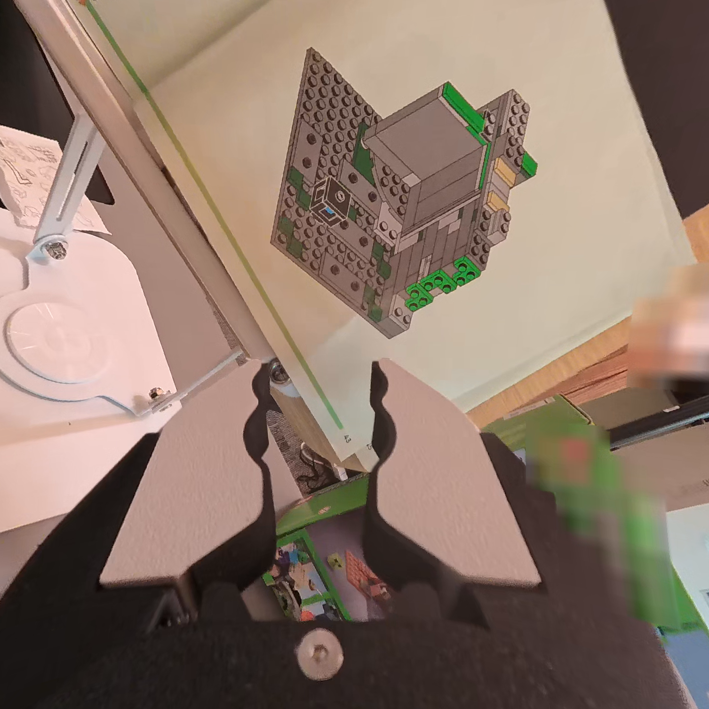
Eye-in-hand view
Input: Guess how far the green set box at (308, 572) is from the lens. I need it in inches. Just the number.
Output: 11.2
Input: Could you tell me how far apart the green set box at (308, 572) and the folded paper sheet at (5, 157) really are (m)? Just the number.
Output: 0.405
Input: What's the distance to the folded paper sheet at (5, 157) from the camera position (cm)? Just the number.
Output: 28.8
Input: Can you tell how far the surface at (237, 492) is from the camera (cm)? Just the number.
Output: 7.3
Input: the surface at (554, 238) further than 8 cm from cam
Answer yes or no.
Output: yes
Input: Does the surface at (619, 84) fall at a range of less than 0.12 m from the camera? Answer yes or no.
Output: no
